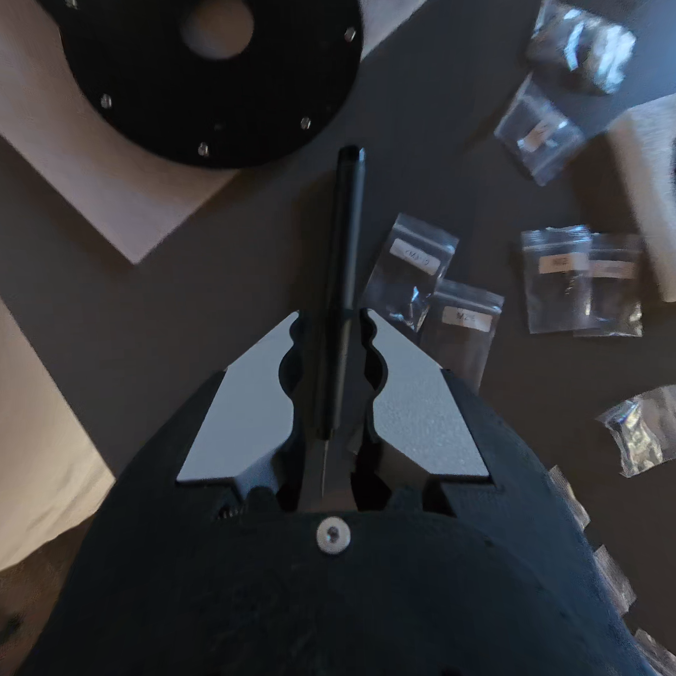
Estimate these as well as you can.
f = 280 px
In terms of distance to the camera, between the surface at x=439, y=204 and the surface at x=477, y=410 the larger belongs to the surface at x=439, y=204.
The depth at the surface at x=311, y=403 is 16.4 centimetres.
The surface at x=477, y=410 lies at a distance from the thin black screwdriver near x=347, y=226 of about 11.4 centimetres.
Measured point to point, the surface at x=317, y=280 and the surface at x=93, y=335 are 12.8 centimetres apart.
The image puts the surface at x=381, y=199 at a depth of 16.9 centimetres.
Relative to the camera, the thin black screwdriver near x=347, y=226 sits at a depth of 15.3 centimetres.
Judging by eye, the surface at x=662, y=613 is 16.8 centimetres from the camera.
